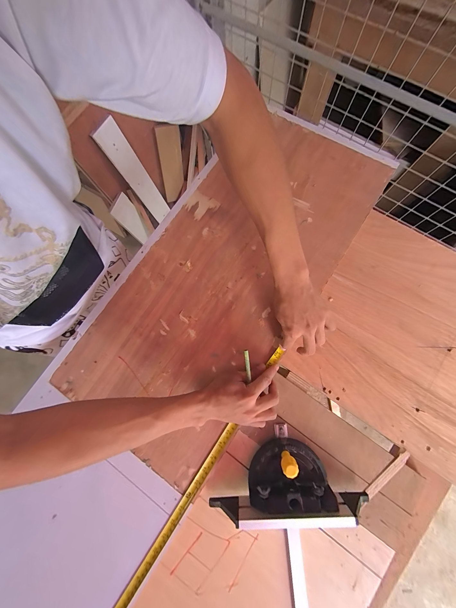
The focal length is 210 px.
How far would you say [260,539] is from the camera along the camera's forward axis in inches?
15.37

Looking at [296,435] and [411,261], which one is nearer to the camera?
[296,435]

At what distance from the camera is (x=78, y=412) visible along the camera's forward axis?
0.294 m

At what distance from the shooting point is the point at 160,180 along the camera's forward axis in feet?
4.104

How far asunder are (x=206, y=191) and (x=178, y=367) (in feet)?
1.348

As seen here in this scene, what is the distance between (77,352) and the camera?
460mm

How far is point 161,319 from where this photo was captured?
1.524ft

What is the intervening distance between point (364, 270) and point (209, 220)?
376mm

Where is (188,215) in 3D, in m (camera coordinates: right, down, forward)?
(-0.094, -0.212, 0.513)

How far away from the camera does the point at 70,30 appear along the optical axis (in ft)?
0.521

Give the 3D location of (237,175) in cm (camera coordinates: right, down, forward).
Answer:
(1.3, -17.0, 28.3)

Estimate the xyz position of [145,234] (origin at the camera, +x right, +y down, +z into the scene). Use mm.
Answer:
(-487, -413, 1271)

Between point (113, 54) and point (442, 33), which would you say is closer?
point (113, 54)

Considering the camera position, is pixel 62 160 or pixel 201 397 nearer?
pixel 62 160

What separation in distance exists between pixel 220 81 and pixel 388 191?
2.785 ft

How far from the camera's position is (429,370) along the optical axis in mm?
437

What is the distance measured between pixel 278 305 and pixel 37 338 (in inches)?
20.92

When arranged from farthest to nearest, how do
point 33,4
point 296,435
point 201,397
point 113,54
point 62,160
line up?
point 296,435 > point 201,397 > point 62,160 > point 113,54 > point 33,4

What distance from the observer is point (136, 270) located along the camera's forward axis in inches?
19.36

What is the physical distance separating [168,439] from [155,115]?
498 millimetres

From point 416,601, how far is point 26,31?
88.13 inches

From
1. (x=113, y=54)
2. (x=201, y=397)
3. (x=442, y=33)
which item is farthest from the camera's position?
(x=442, y=33)

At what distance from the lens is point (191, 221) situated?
51.0 centimetres
